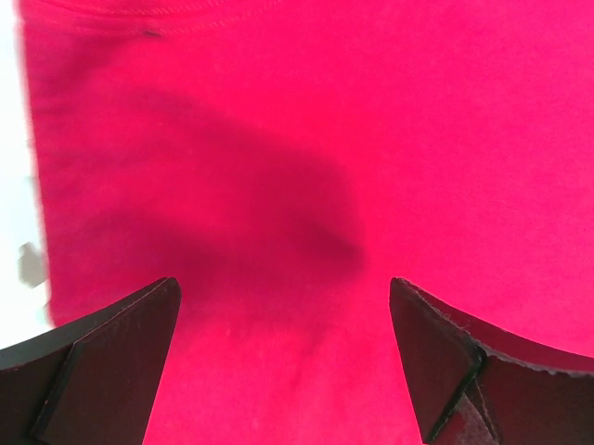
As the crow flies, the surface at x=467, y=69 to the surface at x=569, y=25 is 4.6 centimetres.
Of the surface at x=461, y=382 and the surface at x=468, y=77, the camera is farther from the surface at x=468, y=77.
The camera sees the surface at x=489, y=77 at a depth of 15.0 centimetres.
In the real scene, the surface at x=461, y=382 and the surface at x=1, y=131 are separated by 17.5 centimetres, point to point.
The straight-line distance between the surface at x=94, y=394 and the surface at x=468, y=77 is 16.9 centimetres.
